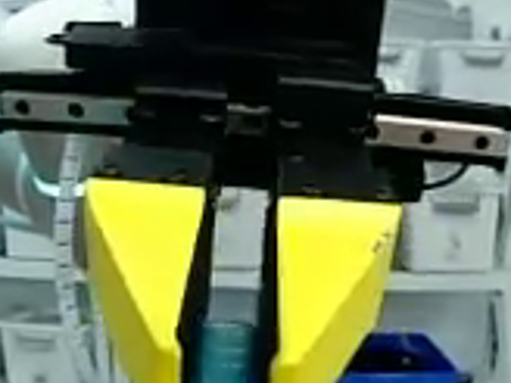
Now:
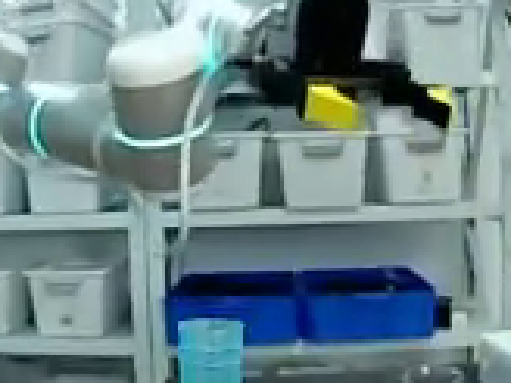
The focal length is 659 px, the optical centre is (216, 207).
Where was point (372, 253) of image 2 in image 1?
[387, 322]
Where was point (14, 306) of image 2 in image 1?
out of view
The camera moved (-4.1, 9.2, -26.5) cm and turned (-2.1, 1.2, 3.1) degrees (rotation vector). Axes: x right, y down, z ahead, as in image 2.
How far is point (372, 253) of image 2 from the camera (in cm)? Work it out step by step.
Match in image 1: (387, 322)
Lens distortion: too large to triangulate
Depth by eye ~ 255.3 cm
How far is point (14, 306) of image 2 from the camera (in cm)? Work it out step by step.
Match in image 1: out of view, so can't triangulate
Depth by eye ~ 218.2 cm
